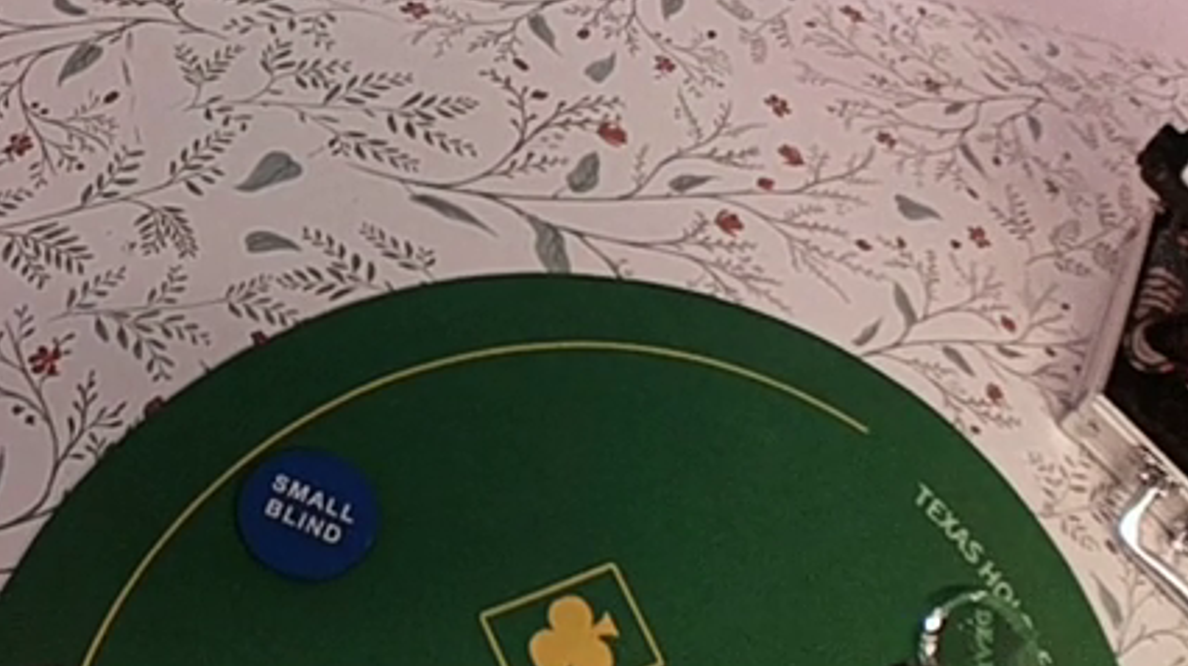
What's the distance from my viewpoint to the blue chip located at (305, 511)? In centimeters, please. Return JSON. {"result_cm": 32.0}
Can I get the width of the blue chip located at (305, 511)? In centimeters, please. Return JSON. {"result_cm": 4.8}
